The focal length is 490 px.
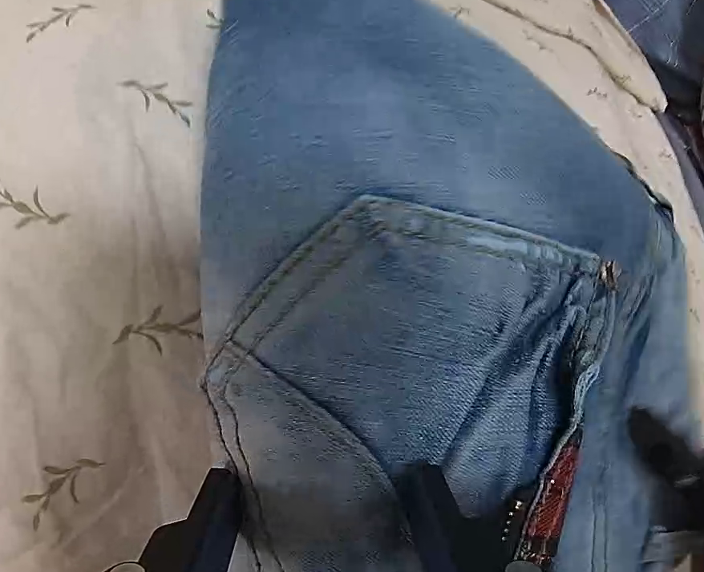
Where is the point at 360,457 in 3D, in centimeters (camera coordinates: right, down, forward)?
(0.2, 4.0, 11.0)

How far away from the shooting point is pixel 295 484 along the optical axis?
0.357 ft

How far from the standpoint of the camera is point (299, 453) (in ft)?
0.361

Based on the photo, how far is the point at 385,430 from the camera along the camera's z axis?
11.3 cm

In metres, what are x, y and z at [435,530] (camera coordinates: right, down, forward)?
(0.018, 0.049, 0.091)

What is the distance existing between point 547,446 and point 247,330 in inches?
3.53

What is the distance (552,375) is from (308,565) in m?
0.084

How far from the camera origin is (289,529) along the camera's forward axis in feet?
0.352

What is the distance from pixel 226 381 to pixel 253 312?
0.059 feet

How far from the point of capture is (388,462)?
11.1 centimetres

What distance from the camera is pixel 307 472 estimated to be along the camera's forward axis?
0.109 m

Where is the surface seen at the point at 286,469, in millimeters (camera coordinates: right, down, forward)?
(-15, 43, 109)

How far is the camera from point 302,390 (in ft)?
0.369

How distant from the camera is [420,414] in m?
0.116

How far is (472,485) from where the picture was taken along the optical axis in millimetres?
119
